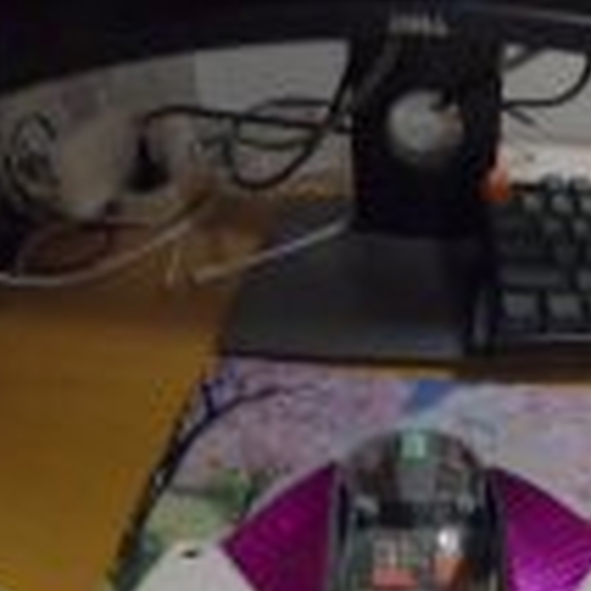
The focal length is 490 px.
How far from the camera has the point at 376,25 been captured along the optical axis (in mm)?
194

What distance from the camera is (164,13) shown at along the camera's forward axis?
21.0 centimetres

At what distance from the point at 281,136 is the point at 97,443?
0.333 m

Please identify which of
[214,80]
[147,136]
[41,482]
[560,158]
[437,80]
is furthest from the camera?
[214,80]

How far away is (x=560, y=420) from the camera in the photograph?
0.744 feet

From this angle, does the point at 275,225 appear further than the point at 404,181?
Yes

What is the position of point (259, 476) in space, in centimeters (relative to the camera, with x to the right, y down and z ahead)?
(-2.2, 9.1, 23.7)

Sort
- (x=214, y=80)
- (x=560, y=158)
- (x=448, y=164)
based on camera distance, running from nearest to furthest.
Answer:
(x=448, y=164)
(x=560, y=158)
(x=214, y=80)

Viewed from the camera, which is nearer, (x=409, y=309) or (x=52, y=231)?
(x=409, y=309)

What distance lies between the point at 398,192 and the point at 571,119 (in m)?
0.241

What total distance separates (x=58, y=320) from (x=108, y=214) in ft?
0.459

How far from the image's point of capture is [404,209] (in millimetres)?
354

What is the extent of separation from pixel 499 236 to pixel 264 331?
0.156 metres

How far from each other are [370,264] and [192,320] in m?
0.134

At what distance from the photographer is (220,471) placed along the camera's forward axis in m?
0.243

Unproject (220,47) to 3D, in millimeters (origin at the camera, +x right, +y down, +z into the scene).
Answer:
(-43, -119, 216)

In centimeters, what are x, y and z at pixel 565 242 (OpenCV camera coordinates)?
(15.8, -3.2, 25.6)

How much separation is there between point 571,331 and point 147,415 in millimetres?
249

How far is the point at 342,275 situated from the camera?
341 millimetres

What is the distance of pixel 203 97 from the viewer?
48.9cm

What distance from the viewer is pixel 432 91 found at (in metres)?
0.307

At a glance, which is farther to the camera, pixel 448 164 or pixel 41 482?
pixel 448 164

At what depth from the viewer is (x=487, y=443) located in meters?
0.228
